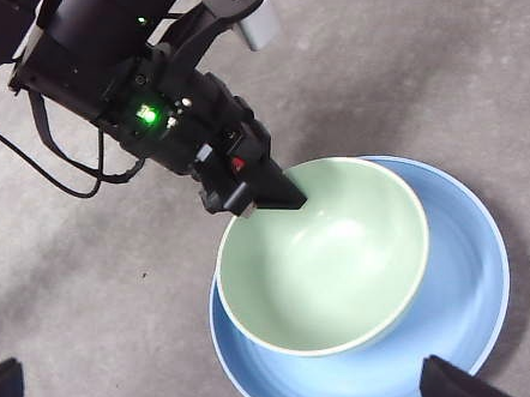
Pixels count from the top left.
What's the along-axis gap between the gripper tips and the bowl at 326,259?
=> The remaining forward travel before the fingers are even with the bowl at 326,259 is 10 inches.
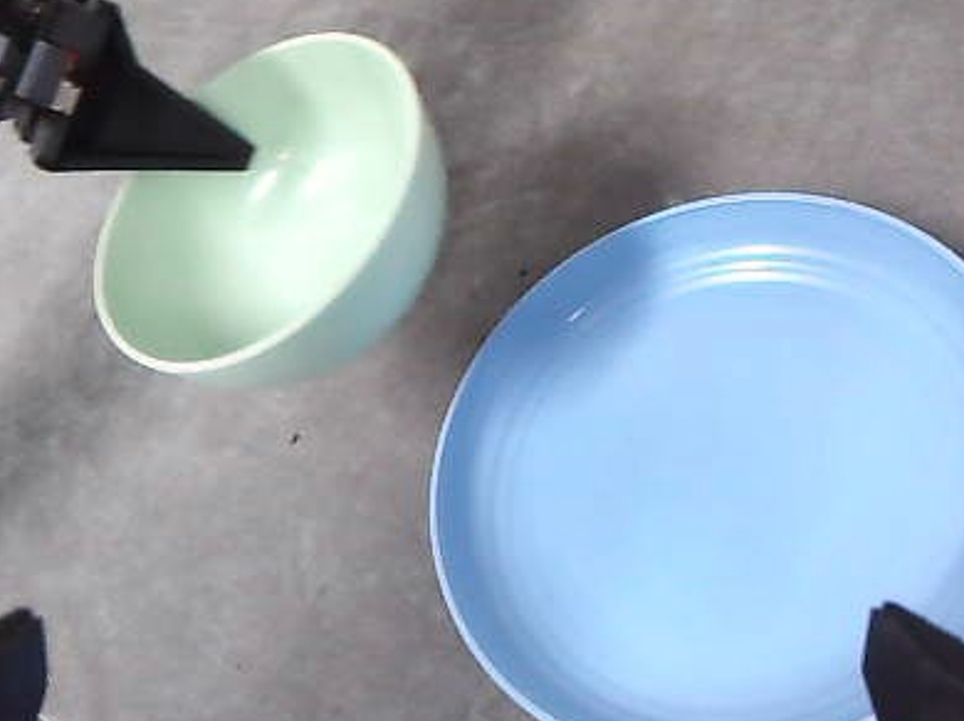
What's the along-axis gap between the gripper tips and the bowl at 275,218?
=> The remaining forward travel before the fingers are even with the bowl at 275,218 is 13 inches.
